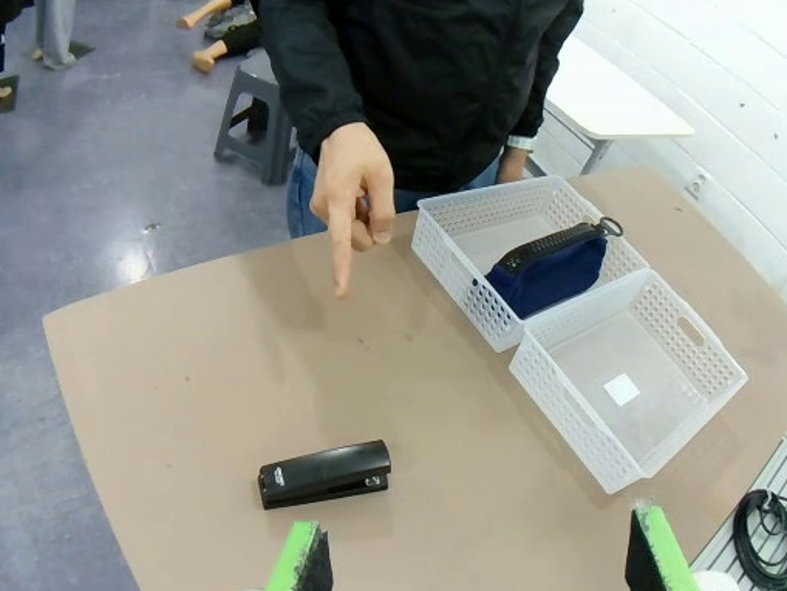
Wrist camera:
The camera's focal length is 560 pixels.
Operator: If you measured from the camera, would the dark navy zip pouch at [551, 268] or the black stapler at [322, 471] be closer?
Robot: The black stapler, it seems.
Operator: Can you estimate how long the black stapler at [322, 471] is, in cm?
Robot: It's about 11.7 centimetres long.
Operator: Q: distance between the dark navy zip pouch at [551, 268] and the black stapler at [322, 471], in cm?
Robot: Approximately 39.9 centimetres.
